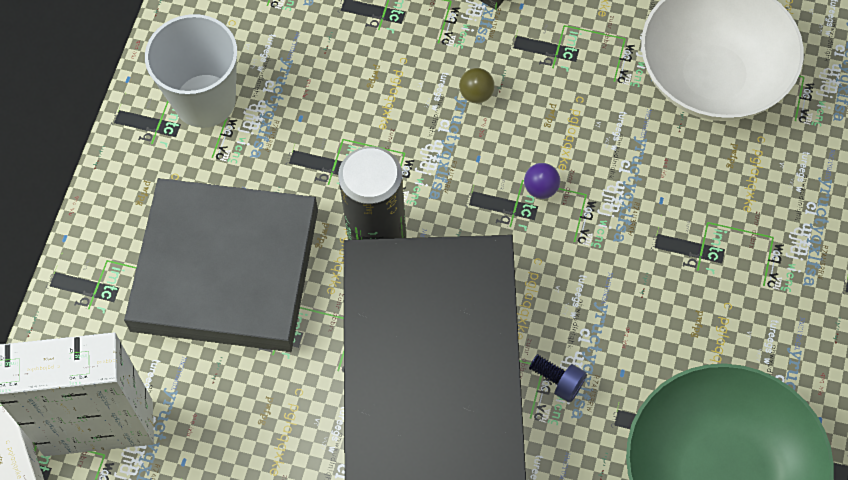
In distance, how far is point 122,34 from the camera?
2.219 m

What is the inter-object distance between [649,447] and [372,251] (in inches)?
11.32

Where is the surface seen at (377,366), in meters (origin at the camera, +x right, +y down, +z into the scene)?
(-0.039, 0.105, 1.296)

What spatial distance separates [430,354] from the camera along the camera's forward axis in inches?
51.17

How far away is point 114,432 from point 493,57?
1.655 feet

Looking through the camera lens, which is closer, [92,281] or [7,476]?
[7,476]

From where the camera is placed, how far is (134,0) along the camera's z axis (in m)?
2.243

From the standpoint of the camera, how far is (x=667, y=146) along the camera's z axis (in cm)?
144.6

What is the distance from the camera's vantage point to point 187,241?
4.533 ft

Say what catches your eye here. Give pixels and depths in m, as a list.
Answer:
- ball (542, 180): 1.398 m

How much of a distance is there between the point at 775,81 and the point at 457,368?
0.422m

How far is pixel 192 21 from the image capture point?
1418 mm

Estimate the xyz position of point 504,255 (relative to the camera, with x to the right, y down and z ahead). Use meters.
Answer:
(0.069, 0.013, 1.336)

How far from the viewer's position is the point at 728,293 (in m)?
1.383

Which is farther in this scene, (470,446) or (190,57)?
(190,57)

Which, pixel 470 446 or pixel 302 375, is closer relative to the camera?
pixel 470 446

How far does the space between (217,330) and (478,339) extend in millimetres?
228

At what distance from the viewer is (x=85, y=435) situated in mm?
1294
